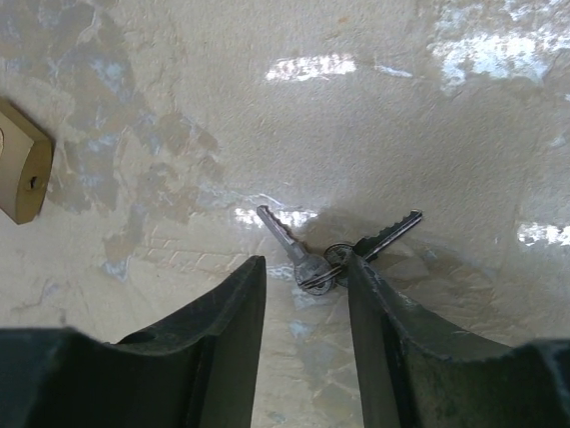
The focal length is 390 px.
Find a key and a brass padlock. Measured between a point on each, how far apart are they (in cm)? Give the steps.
Key: pixel (311, 266), depth ≈ 15.9 cm
Brass padlock: pixel (16, 151), depth ≈ 20.0 cm
Difference in the image plane ≈ 16.2 cm
Depth difference = 20.0 − 15.9 = 4.1 cm
Distance = √(difference in the image plane² + depth difference²) = √(16.2² + 4.1²) = 16.7 cm
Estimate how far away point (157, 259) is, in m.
0.20
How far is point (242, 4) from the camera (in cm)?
14.7
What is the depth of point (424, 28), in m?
0.12
